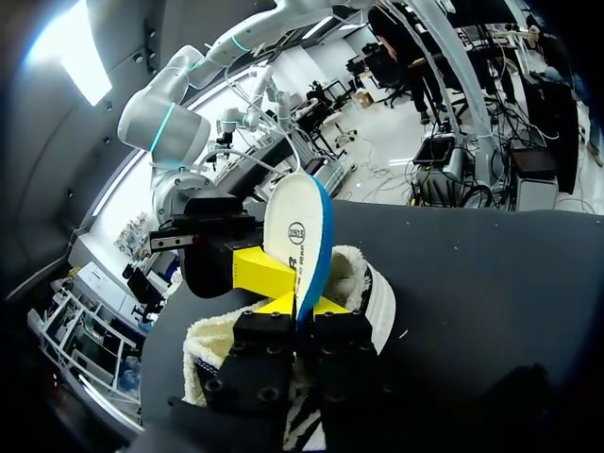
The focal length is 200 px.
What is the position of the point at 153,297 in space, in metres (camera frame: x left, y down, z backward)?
(2.321, 1.171, -2.264)

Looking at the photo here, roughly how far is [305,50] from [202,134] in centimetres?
610.1

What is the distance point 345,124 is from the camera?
3.30 meters

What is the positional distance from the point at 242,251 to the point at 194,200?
3.30 inches

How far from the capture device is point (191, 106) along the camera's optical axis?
3620mm

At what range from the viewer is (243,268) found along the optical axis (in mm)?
113

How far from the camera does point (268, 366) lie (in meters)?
0.06

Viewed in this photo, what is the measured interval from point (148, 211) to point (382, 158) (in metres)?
4.80

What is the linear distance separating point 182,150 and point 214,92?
5.19 m

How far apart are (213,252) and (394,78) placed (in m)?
3.57

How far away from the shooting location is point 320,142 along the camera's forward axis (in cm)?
234.4

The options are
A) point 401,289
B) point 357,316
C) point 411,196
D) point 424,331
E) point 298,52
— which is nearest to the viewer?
point 357,316

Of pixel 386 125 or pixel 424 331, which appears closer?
pixel 424 331

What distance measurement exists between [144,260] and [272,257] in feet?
15.59

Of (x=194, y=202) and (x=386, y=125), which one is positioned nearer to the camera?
(x=194, y=202)

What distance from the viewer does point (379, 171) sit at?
1.70 metres

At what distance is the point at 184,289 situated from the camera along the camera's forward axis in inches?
19.07

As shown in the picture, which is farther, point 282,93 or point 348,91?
point 348,91

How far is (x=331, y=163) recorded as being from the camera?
1.82 metres

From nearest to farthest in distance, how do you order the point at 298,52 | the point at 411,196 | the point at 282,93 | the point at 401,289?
the point at 401,289 < the point at 411,196 < the point at 282,93 < the point at 298,52

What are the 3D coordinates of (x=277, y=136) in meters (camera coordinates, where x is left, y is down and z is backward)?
(0.251, -0.829, -1.798)

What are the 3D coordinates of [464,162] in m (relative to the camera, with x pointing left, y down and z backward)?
(-0.860, -0.316, -0.774)

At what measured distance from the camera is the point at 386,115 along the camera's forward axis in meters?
2.54
